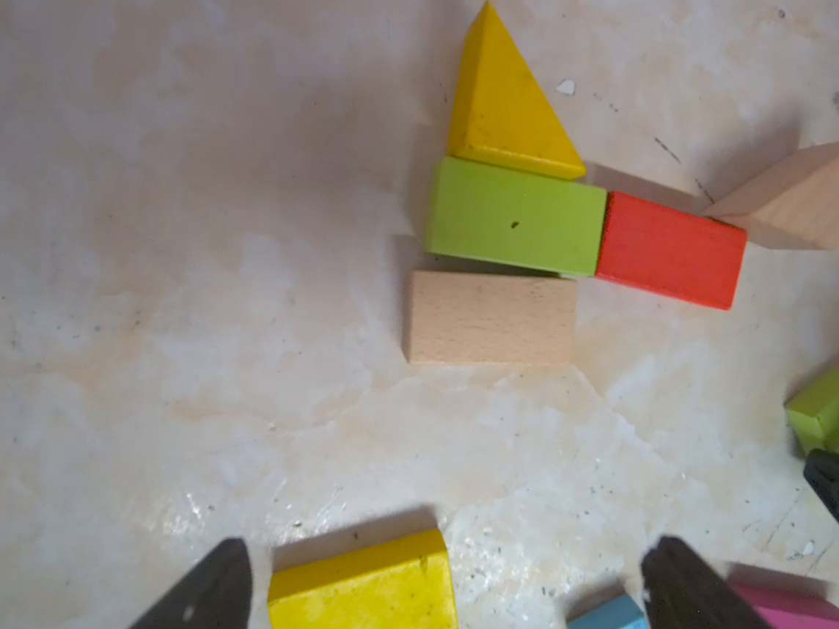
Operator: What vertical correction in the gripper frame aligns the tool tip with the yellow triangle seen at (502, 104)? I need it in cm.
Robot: 6.7 cm up
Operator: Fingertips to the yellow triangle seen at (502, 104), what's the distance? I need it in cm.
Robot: Approx. 11.6 cm
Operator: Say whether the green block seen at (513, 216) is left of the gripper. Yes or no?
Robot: No
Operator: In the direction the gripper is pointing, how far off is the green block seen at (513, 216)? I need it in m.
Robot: Approx. 0.096 m
